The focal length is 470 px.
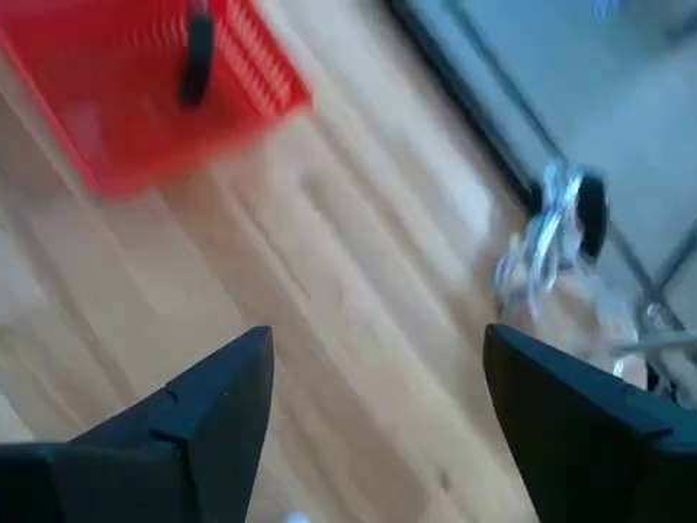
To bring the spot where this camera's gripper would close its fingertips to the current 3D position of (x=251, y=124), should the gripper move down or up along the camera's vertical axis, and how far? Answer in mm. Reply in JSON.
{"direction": "up", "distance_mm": 113}

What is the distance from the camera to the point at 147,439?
0.190 feet

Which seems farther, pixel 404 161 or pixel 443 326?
pixel 404 161

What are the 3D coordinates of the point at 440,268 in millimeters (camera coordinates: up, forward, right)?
(-6, 399, 78)

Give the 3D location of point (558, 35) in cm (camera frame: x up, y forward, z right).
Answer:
(97.5, 202.1, 90.5)

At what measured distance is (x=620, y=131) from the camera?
203.2 centimetres

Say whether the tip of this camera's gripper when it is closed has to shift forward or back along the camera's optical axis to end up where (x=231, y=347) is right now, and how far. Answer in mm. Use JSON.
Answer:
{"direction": "back", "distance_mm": 19}

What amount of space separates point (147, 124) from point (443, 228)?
0.249 metres

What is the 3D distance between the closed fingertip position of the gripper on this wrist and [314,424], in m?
0.229

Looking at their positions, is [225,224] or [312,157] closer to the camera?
[225,224]

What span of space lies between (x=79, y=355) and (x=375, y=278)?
208 millimetres

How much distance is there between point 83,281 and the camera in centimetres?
28.1

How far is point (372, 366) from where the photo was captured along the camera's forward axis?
34.7 cm

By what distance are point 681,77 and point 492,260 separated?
2661mm

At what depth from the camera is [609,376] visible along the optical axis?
0.256 feet

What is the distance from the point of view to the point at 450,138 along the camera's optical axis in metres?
0.448

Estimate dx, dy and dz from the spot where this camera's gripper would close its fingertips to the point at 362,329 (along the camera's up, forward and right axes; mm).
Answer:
(-32, 243, 1)

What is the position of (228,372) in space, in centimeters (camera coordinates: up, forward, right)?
(-1.9, 7.8, -2.0)

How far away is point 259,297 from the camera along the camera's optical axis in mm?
325

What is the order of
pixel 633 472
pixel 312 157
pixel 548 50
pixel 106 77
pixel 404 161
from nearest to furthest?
pixel 633 472, pixel 106 77, pixel 312 157, pixel 404 161, pixel 548 50

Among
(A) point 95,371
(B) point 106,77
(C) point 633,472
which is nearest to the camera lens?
(C) point 633,472

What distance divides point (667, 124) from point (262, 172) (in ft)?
8.213

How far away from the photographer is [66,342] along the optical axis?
268 mm

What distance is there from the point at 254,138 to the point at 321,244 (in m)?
0.096

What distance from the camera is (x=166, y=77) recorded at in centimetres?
33.8

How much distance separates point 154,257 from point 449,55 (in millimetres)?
340

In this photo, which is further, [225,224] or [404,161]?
[404,161]
